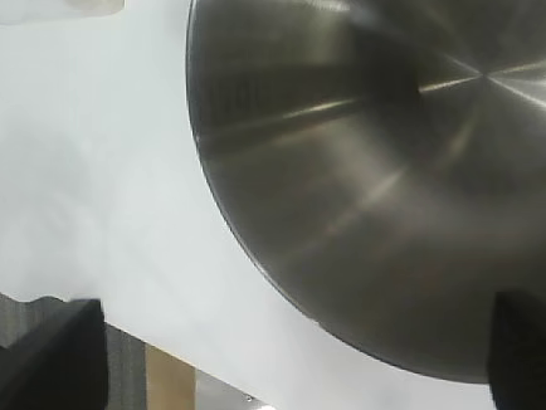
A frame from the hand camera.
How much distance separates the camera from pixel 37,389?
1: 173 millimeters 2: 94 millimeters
2
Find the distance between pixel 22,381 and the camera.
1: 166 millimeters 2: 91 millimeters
2
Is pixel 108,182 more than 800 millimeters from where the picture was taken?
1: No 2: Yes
1
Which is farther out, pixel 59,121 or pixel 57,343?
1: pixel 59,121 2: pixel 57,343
1
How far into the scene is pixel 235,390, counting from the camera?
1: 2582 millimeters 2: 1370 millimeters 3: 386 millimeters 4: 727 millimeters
3
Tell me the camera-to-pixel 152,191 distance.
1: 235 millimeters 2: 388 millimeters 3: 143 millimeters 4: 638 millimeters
2
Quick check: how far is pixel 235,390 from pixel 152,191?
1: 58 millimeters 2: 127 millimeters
2
